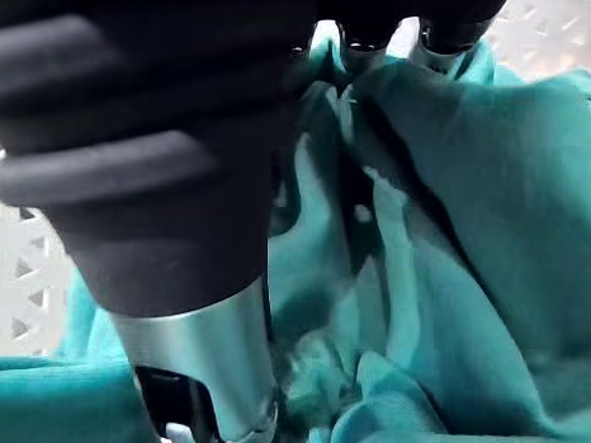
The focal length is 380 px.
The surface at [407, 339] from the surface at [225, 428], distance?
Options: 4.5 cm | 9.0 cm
4.5 cm

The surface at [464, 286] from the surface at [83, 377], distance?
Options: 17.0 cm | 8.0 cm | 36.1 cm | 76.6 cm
8.0 cm

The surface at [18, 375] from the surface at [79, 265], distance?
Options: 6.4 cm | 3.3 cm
3.3 cm

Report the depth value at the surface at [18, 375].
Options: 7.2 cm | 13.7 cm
7.2 cm

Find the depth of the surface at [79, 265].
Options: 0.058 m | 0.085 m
0.058 m

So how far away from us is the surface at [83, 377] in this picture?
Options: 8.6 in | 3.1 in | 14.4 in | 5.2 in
3.1 in

